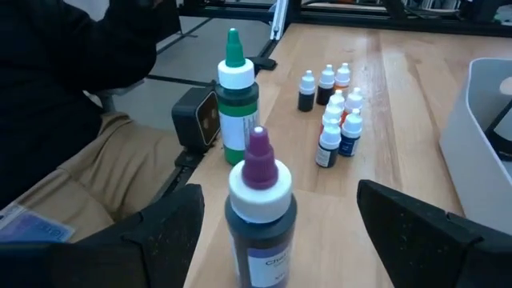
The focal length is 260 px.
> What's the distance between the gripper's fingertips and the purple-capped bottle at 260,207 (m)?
0.012
